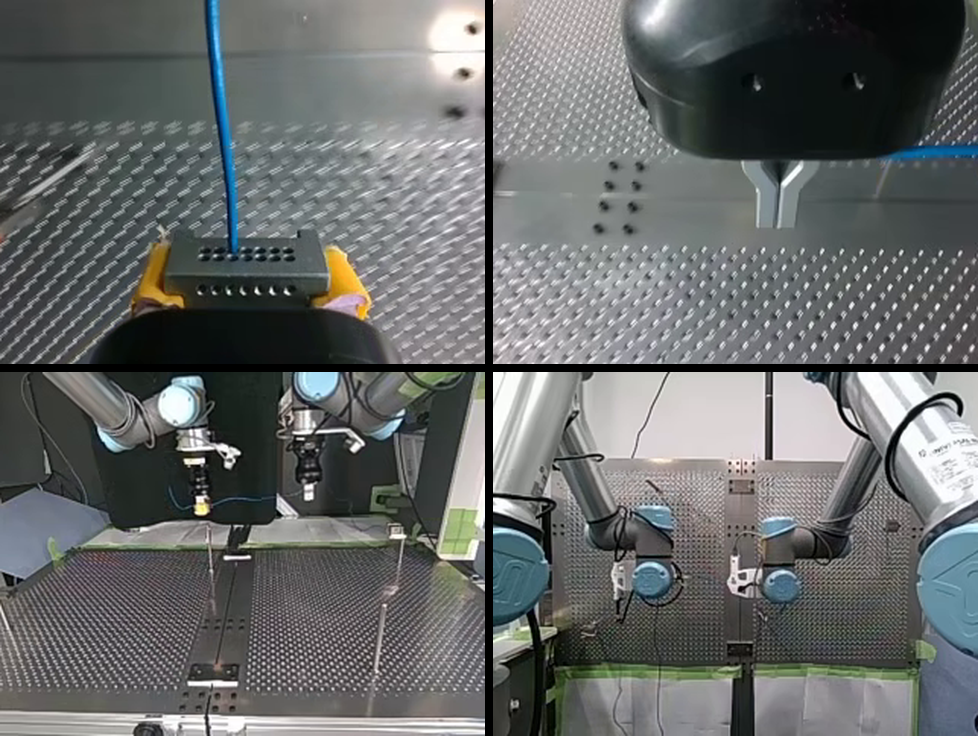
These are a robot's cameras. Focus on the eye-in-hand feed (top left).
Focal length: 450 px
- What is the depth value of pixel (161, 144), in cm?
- ~38.6 cm
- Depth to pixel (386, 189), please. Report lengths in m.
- ~0.387 m
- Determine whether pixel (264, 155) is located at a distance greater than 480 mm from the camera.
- No
